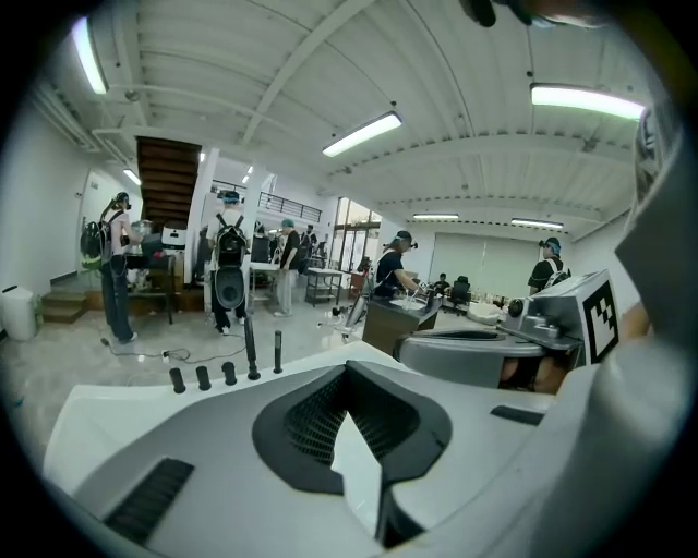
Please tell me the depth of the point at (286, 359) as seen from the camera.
5.5 ft
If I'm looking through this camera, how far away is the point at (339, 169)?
10.0 ft
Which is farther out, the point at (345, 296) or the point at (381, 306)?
the point at (345, 296)
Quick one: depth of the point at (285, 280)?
8.6 ft
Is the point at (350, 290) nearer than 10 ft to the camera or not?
no
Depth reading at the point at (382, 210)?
15.1 ft
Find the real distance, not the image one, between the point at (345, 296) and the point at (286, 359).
9.6 ft
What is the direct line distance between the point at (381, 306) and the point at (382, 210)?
13.2 ft
